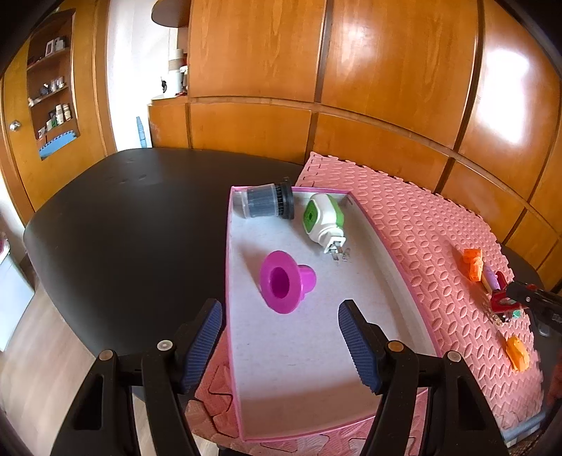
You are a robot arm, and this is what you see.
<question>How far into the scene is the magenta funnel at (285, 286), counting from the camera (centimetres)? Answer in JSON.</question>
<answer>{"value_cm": 19.1}</answer>
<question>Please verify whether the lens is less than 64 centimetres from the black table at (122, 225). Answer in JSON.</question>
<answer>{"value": true}</answer>
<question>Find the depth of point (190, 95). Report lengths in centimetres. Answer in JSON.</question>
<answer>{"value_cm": 49.4}</answer>
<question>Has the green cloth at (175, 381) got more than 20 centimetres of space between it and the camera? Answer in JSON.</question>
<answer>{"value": null}</answer>
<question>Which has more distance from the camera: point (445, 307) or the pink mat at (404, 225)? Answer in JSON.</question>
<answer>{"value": "pink mat at (404, 225)"}</answer>
